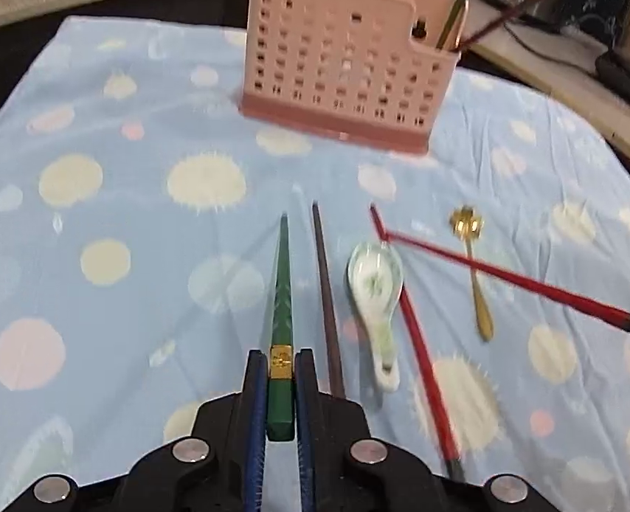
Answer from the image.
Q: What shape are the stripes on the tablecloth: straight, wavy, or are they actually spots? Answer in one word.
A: Spots
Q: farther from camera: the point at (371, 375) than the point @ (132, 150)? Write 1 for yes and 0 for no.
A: 0
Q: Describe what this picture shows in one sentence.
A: A black gripper is at a green chopstick above a light blue spotted cloth, where other chopsticks, a ceramic spoon and a small gold spoon lie in front of a pink perforated basket.
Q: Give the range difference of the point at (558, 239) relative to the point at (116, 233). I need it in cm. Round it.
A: Around 8 centimeters.
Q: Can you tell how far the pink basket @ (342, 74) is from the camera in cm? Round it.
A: Around 37 centimeters.
